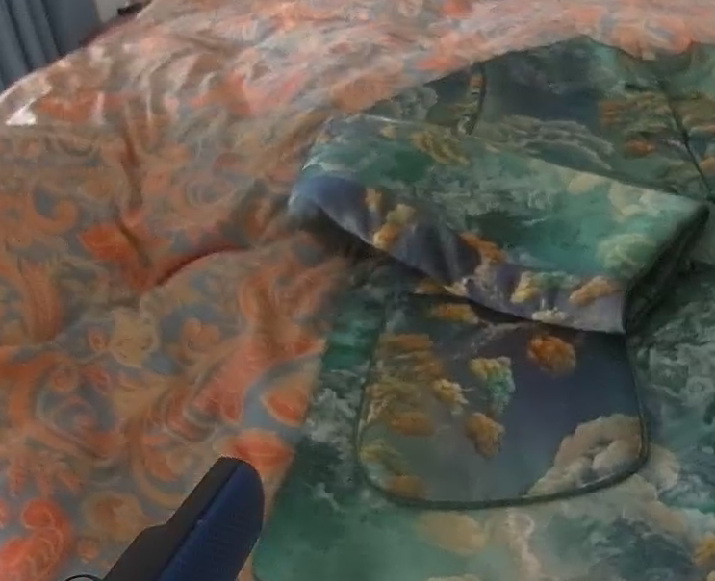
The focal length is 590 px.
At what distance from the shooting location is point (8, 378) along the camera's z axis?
0.348 metres

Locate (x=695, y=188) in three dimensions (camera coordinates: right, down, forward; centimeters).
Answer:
(25.6, -8.1, 39.8)

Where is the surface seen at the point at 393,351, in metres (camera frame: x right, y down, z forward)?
(0.019, 0.033, 0.322)

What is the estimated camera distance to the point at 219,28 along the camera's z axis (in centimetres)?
105.9

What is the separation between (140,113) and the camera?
730mm

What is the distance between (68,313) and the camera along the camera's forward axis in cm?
43.2

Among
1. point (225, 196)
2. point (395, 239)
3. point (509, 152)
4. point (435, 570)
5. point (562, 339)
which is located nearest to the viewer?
point (435, 570)

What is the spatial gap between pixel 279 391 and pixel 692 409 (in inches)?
9.11

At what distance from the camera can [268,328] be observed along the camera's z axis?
0.400 meters

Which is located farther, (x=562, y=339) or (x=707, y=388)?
(x=562, y=339)

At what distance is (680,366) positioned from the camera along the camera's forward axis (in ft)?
0.867

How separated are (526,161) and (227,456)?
293mm

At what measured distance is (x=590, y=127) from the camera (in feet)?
1.583

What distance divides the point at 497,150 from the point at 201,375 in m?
0.272

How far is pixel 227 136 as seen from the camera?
635mm

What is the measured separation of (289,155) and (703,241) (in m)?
0.379

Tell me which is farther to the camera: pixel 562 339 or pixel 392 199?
pixel 392 199
